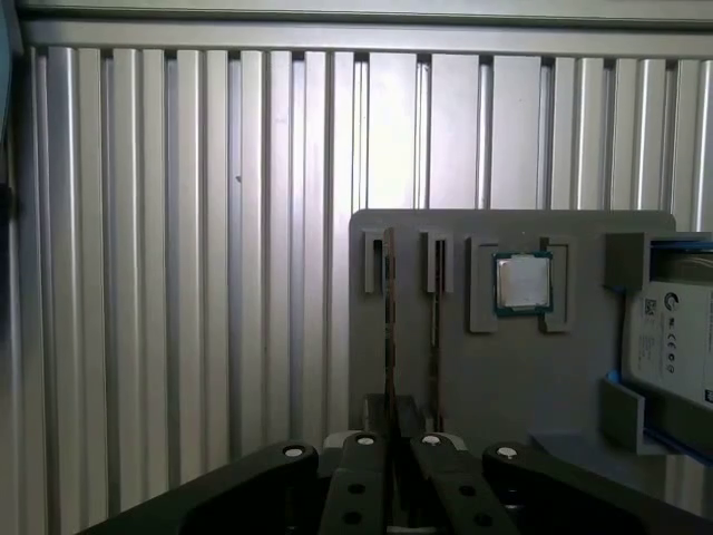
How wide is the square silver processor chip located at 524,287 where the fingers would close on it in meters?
0.033 m
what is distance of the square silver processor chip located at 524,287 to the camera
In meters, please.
0.264 m
